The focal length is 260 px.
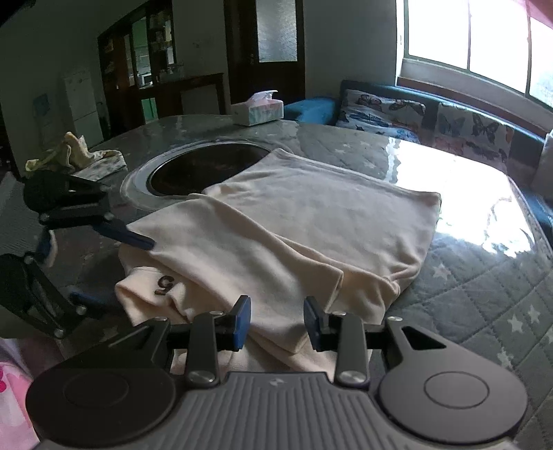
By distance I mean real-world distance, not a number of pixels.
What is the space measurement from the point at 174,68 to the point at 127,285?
10.100ft

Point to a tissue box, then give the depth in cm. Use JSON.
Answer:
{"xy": [256, 107], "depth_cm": 60.3}

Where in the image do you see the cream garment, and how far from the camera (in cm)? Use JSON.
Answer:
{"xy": [294, 221], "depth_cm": 27.9}

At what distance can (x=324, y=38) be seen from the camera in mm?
1624

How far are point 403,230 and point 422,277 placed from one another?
62 mm

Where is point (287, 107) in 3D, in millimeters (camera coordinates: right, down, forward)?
(68, -796, 1412)

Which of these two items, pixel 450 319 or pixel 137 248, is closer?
pixel 450 319

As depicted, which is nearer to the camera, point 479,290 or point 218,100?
point 479,290

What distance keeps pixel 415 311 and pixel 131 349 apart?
203 millimetres

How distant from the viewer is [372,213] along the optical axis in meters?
0.284

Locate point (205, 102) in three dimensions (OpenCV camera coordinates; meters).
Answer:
(-0.808, -1.563, 2.580)

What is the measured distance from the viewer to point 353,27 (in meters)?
1.441

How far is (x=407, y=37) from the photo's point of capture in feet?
5.647

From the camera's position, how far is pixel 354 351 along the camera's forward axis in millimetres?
68

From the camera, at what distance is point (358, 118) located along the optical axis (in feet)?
5.131

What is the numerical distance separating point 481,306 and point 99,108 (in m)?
5.221

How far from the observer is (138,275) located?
19.1 centimetres

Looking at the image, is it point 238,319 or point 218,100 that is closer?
point 238,319

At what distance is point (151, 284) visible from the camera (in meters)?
0.185
